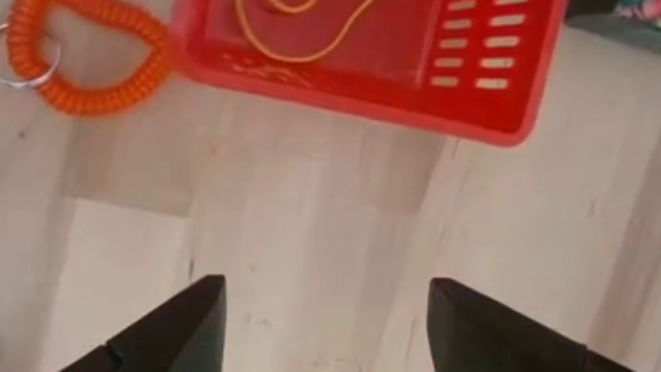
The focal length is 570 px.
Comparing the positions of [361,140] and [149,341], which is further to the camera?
[361,140]

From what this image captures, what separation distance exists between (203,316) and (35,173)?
0.449 feet

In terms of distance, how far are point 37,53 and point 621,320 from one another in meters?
0.287

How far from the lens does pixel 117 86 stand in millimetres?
188

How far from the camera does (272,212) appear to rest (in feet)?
0.723

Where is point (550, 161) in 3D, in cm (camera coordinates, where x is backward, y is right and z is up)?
(-26.0, 9.7, 1.1)

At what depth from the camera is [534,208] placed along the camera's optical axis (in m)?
0.262

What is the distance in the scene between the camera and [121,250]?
7.98 inches

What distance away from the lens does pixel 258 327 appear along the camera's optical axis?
22.6cm

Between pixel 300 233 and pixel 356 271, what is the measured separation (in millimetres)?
30

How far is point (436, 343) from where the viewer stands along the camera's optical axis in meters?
0.103

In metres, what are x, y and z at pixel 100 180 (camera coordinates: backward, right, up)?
(-0.196, -0.082, 0.002)

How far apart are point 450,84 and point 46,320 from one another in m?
0.172

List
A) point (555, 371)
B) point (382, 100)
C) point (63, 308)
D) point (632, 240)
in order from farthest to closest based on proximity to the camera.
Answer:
point (632, 240), point (63, 308), point (382, 100), point (555, 371)

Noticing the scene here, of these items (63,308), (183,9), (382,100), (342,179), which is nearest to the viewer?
(183,9)

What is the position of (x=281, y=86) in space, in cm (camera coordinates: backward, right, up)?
(-15.5, -1.4, 2.7)

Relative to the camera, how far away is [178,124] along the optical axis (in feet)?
0.664

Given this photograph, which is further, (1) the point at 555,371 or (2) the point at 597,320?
(2) the point at 597,320

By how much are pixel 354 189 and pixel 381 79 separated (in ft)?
0.145

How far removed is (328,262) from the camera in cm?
23.2

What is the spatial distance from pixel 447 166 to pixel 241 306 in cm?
10.3

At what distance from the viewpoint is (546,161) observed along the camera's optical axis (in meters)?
0.260
